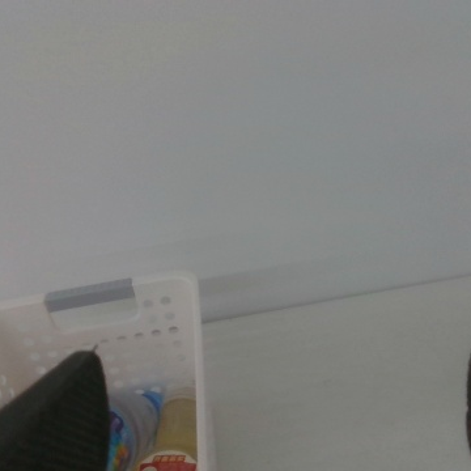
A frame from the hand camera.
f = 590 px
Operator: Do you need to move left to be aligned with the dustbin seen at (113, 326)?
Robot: yes
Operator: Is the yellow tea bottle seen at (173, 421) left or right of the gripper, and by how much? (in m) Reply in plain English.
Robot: I need to move sideways to line up with the yellow tea bottle seen at (173, 421), and the move is 0.088 meters left.
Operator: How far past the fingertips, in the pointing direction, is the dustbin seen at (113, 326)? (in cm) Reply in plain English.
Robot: Looking down the gripper's axis, the fingertips are behind the dustbin seen at (113, 326) by 35.5 centimeters.
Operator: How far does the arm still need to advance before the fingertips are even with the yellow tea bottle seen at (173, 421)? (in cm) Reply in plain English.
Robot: Projected onto the approach axis, the distance from the fingertips to the yellow tea bottle seen at (173, 421) comes to 31.8 centimeters.
